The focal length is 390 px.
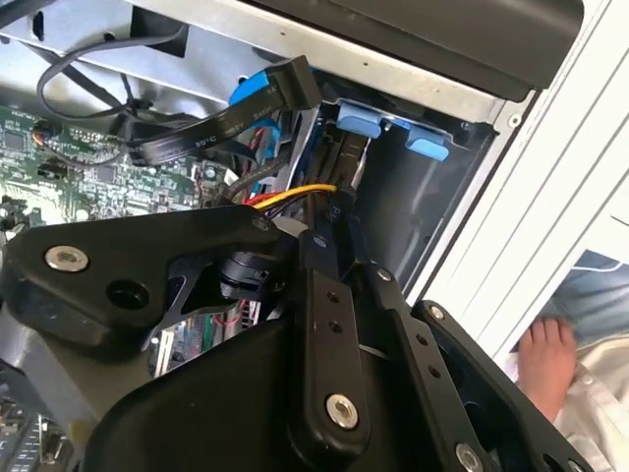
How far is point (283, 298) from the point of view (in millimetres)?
101

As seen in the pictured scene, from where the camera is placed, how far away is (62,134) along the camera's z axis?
0.877 feet

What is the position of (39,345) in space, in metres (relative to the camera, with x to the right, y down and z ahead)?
(-0.044, 0.018, 0.062)

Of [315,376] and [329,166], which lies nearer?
[315,376]

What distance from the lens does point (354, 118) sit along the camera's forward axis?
0.144 m

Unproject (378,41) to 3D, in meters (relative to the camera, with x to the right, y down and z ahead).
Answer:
(0.021, -0.062, 0.124)

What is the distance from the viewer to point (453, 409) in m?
0.074

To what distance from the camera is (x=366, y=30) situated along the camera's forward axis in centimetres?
12.2

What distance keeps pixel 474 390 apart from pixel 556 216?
36.7cm

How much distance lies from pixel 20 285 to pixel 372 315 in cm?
7.8

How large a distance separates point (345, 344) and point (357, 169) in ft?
0.341

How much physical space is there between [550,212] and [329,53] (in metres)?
0.356

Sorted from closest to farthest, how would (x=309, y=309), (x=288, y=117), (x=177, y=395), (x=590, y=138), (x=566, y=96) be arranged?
(x=177, y=395) → (x=309, y=309) → (x=288, y=117) → (x=566, y=96) → (x=590, y=138)

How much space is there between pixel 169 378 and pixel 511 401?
7.5 centimetres

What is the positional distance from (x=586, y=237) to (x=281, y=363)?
45.3 cm

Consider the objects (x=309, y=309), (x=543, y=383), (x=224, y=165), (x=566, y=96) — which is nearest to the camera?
(x=309, y=309)

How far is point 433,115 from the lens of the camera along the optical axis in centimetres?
15.5

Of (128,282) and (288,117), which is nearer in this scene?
(128,282)

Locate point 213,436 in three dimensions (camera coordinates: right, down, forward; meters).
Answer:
(-0.015, 0.030, 0.058)

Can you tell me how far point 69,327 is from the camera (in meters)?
0.063

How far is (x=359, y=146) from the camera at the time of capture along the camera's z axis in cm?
16.0

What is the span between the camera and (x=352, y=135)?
15.6 centimetres

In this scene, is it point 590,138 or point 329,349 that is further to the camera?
point 590,138
